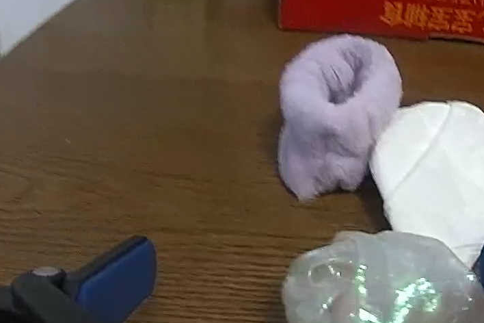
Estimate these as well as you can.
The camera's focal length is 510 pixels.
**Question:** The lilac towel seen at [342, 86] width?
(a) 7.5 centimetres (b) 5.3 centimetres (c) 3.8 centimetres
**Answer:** b

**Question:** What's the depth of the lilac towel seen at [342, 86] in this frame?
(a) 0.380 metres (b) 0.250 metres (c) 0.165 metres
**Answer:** b

